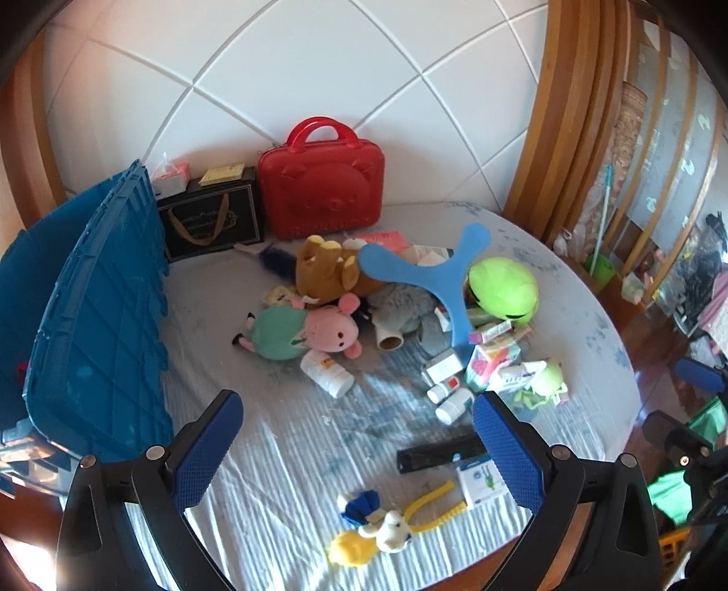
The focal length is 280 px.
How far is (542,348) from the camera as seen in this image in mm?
505

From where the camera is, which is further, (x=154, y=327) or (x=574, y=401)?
(x=574, y=401)

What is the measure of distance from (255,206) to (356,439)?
55.2 cm

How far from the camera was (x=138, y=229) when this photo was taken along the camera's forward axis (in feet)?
1.107

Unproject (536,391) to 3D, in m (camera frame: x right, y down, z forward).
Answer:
(0.328, 0.149, 0.424)

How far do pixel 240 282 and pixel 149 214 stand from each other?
0.845ft

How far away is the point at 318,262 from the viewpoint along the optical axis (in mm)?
403

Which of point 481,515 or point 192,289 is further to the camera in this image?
point 192,289

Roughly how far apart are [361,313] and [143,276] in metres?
0.370

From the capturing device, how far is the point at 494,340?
41.9 centimetres

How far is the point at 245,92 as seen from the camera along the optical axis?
1.579ft

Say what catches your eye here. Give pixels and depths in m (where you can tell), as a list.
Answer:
- brown bear plush (323, 268): 0.405 m
- pink pig plush (314, 332): 0.406 m
- blue crate (91, 318)
- white bottle (328, 373): 0.408 m
- black gift box (209, 218): 0.577 m
- red bear-faced case (326, 191): 0.592 m

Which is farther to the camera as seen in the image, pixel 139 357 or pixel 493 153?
pixel 493 153

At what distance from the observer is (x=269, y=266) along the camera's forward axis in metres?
0.605

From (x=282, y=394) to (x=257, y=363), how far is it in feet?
0.251

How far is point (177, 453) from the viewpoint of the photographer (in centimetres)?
6.6

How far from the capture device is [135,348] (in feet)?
0.830

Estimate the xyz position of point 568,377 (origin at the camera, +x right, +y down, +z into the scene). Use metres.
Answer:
(0.441, 0.140, 0.455)
